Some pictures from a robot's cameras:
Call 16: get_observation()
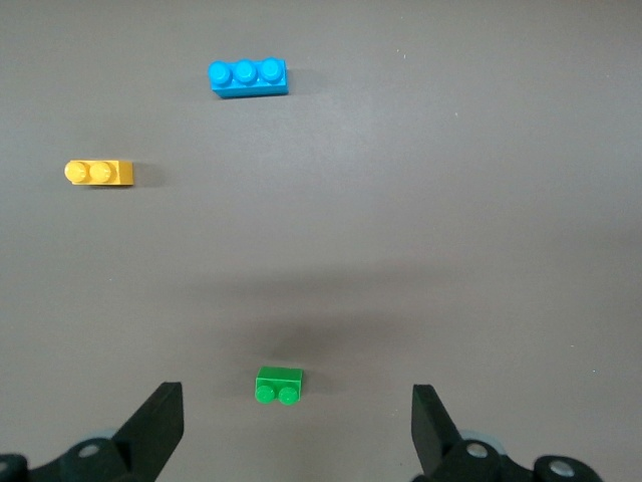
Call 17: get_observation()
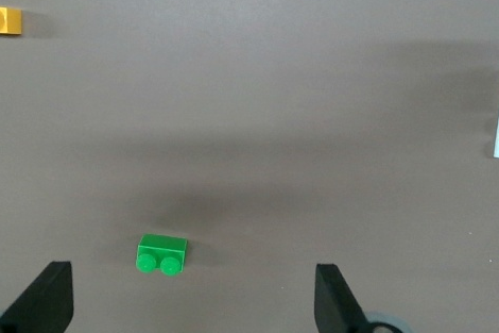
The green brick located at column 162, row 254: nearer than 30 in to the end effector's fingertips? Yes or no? yes
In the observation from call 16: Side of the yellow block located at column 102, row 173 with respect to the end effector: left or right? For the yellow block located at column 102, row 173, it's left.
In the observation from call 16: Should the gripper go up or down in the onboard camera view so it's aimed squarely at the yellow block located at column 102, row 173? Move the hand up.
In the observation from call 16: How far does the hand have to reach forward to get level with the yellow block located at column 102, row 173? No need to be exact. 13 in in the pointing direction.
